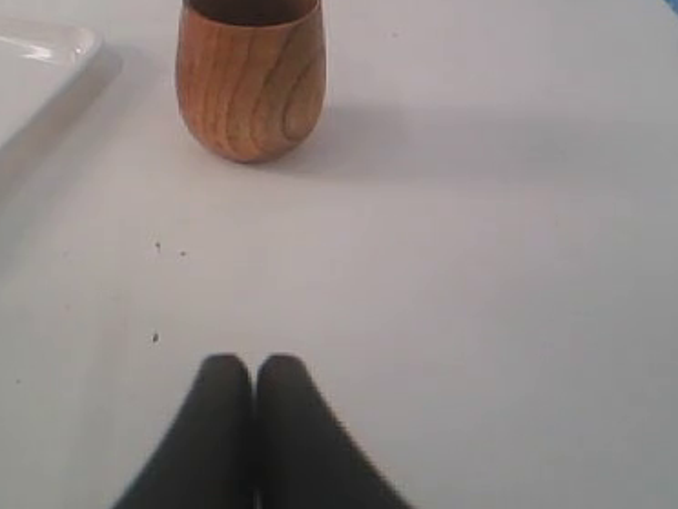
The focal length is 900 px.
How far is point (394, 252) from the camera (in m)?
0.405
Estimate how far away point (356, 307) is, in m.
0.374
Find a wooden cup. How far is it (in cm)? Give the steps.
Position in the image: (250, 66)
Opposite edges: (175, 67), (325, 67)
Span in pixels = 325 - 175 = 150 px
Real span ≈ 7.3 cm
Distance from the camera = focal length * real span / span in pixels = 900 * 7.3 / 150 = 43.8 cm
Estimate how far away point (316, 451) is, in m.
0.090
